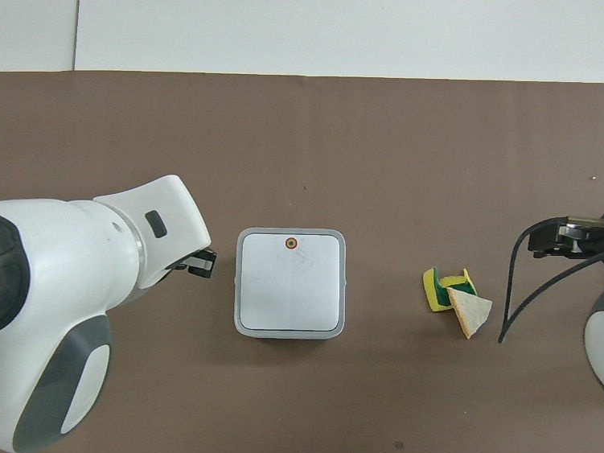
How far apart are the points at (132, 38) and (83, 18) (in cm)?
9.2
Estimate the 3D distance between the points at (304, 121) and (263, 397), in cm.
45.8
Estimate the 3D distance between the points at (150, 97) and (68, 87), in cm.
13.8
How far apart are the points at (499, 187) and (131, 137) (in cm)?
61.1
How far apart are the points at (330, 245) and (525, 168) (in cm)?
38.6
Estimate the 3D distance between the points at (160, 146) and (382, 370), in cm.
51.4
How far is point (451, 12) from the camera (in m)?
0.963
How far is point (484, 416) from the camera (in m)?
0.856
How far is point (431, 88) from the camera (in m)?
0.930
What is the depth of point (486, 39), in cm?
94.3
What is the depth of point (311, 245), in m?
0.766
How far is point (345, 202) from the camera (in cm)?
89.9
